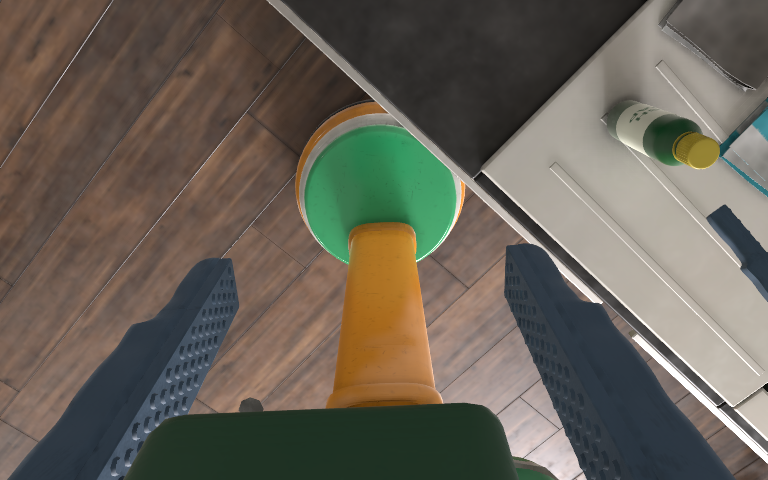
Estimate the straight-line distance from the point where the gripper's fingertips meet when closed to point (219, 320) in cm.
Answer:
4.5

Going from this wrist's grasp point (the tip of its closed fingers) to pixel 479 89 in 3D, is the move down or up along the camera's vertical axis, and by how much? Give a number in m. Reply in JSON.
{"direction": "up", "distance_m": 0.143}

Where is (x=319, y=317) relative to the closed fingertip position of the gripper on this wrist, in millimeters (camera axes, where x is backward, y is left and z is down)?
(-1446, 183, 214)

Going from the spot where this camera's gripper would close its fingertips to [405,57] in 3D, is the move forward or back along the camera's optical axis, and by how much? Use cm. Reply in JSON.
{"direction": "forward", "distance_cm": 31.0}

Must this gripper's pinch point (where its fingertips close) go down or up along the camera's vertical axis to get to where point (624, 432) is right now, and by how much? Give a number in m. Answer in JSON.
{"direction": "down", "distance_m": 0.020}

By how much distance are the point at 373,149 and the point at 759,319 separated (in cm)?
82.3

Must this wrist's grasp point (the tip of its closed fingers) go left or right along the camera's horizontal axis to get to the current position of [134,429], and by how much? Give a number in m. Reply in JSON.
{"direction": "left", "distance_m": 0.040}

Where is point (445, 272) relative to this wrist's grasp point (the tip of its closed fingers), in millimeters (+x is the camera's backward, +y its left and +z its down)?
(-1394, -177, 80)

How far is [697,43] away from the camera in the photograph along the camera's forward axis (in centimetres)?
46.2

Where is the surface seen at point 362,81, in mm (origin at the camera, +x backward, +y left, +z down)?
(-577, 22, -164)

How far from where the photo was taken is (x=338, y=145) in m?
1.223

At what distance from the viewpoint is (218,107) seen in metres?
1.387

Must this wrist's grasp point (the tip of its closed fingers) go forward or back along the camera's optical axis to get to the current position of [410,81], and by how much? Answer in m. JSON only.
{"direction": "forward", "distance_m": 0.318}

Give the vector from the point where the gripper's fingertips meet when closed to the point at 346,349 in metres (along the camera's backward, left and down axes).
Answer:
(-0.661, 0.052, 0.152)

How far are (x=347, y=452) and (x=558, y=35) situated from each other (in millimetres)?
493

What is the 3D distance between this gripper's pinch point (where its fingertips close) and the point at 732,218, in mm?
279

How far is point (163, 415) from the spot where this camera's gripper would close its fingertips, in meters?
0.074

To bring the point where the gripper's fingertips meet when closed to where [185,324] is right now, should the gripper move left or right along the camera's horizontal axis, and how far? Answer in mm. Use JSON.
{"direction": "left", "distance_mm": 42}

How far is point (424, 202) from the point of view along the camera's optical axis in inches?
50.16

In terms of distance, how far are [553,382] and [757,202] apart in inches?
20.26
